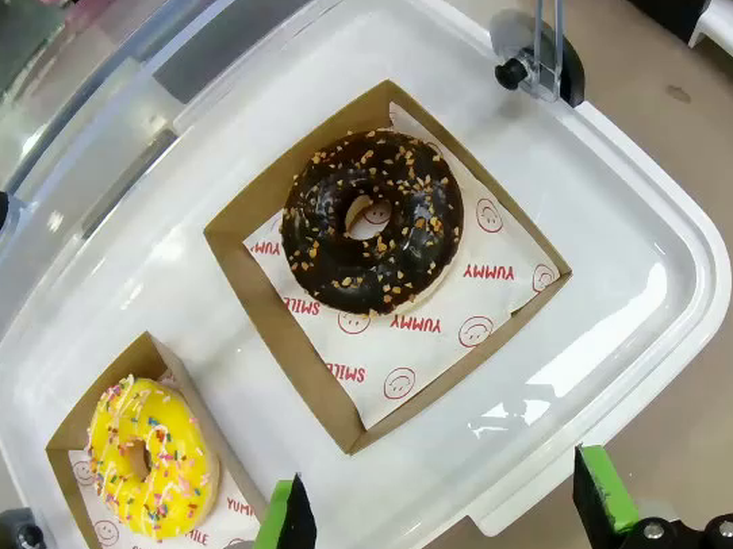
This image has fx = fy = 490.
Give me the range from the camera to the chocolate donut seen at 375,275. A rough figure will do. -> 22 cm.
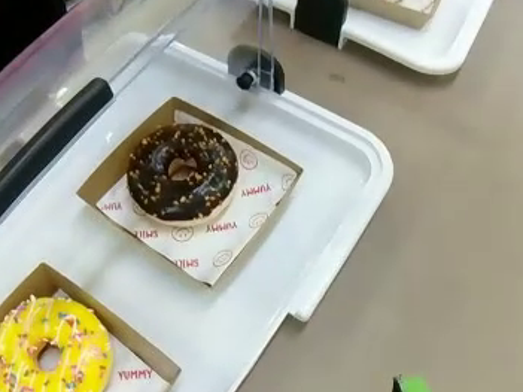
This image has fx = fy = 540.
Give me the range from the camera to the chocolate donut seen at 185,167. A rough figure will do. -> 45 cm.
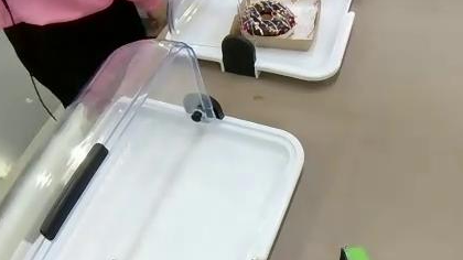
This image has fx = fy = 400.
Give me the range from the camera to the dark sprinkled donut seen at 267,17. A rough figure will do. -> 65 cm.
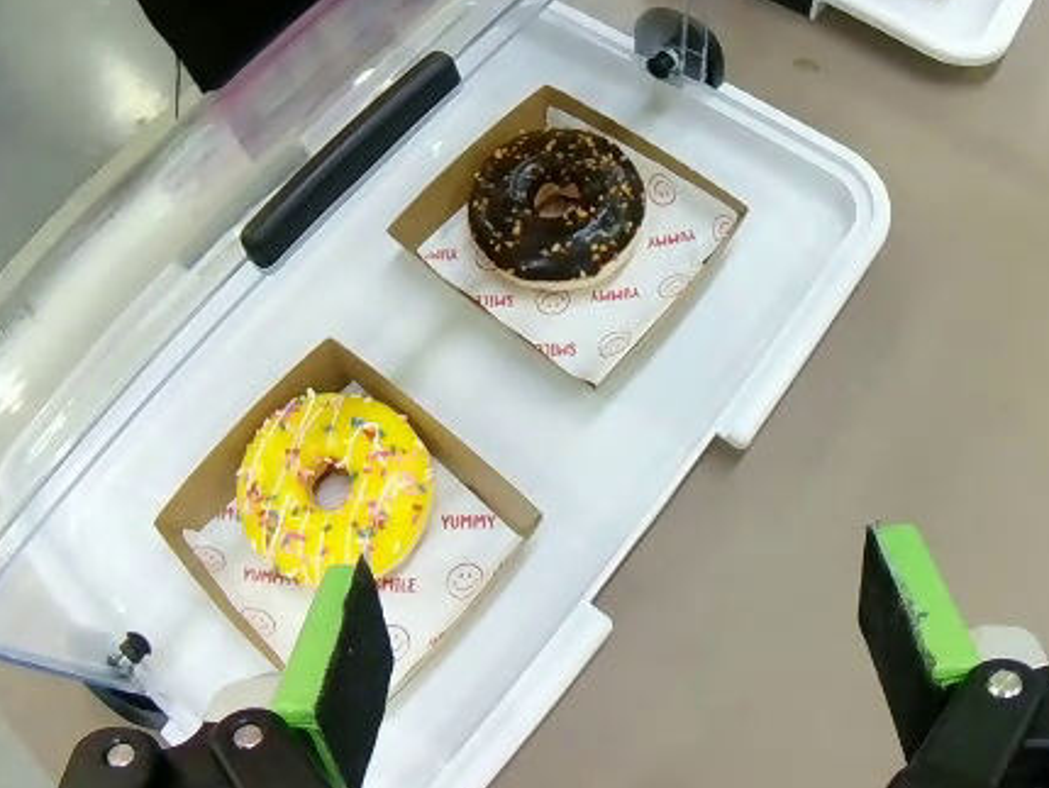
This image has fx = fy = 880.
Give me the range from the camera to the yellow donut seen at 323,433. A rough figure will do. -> 39 cm.
